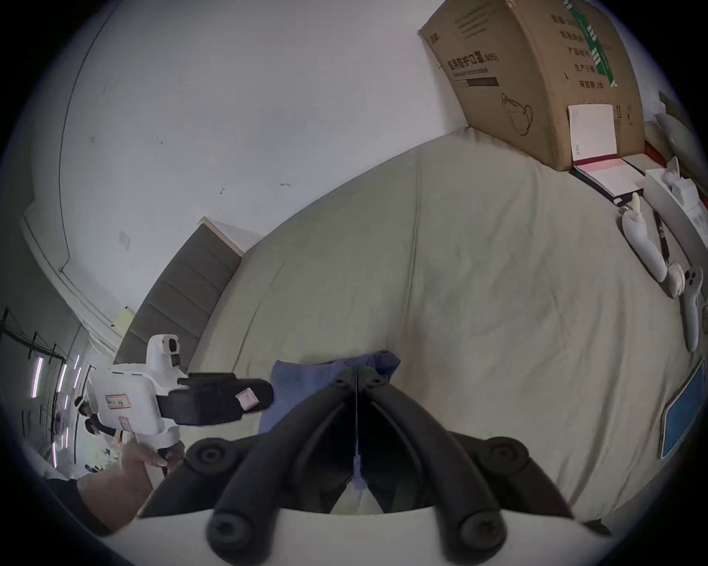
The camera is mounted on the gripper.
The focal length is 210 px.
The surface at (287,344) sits 42.3 centimeters from the camera.
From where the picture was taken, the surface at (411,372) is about 25.2 centimeters away.
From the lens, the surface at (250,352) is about 48.9 centimeters away.
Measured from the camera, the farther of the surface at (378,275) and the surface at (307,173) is the surface at (307,173).
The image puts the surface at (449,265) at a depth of 32.0 centimeters.
